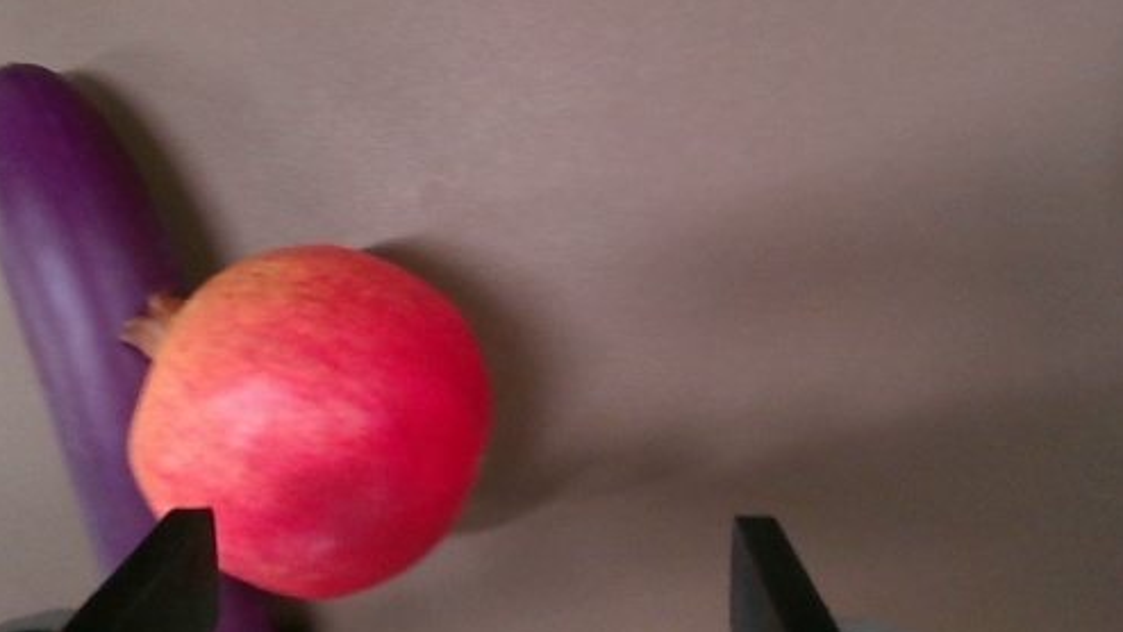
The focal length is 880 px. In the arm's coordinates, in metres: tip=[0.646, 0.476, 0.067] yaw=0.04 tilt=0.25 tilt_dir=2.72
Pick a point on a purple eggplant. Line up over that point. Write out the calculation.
Purple eggplant: pixel (71, 219)
Spot straight below the gripper: (557, 436)
Offset right in the picture ≈ -0.116 m
Offset up in the picture ≈ 0.060 m
Picture right, in the arm's axes = (cos(yaw), sin(yaw)) = (cos(0.04), sin(0.04)) = (0.999, 0.040)
Picture up, in the arm's axes = (-sin(yaw), cos(yaw)) = (-0.040, 0.999)
Move = offset right · picture right + offset up · picture up = -0.116 · (0.999, 0.040) + 0.060 · (-0.040, 0.999) = (-0.118, 0.055) m
New position = tip + move = (0.646, 0.476) + (-0.118, 0.055) = (0.528, 0.531) m
Distance to move = √((-0.118)² + 0.055²) = 0.130 m
Already lined up (within 0.02 m)? 0.130 ≥ 0.02, so no
